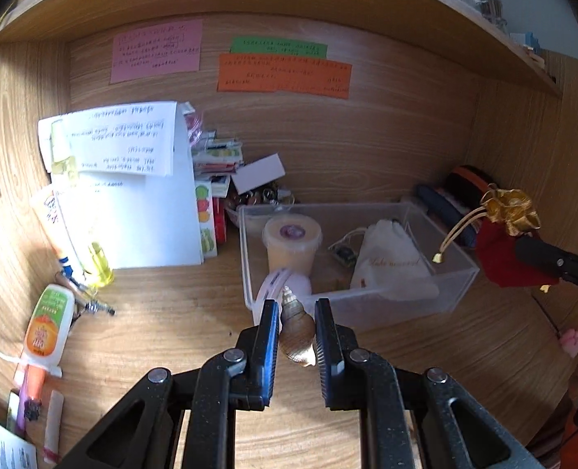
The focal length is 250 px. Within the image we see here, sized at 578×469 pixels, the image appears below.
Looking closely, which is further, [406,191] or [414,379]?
[406,191]

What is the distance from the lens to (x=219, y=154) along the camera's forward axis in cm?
28.5

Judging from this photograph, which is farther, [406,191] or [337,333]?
[406,191]

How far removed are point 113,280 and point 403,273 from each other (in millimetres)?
372

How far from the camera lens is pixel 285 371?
8.20 inches

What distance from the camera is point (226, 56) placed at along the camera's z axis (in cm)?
29.3

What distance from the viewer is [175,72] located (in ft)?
0.947

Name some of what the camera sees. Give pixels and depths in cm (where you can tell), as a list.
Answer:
- lidded tub (292, 243): 26.6 cm
- brown spiral seashell (295, 333): 11.5 cm
- clear plastic bin (454, 296)
- white cloth bag (388, 261): 27.4 cm

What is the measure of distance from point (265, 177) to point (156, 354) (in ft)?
0.843

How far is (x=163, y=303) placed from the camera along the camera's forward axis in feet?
0.862

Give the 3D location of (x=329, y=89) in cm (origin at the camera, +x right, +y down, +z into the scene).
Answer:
(6.1, -23.0, 34.5)

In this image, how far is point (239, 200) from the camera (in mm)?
347

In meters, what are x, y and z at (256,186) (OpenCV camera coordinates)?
(-0.045, -0.066, 0.341)

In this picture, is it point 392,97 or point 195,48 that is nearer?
point 195,48

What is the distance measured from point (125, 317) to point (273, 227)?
0.685 feet

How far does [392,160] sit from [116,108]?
447 millimetres

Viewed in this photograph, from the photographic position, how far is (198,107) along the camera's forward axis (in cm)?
32.3

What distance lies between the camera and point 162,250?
30.2 cm
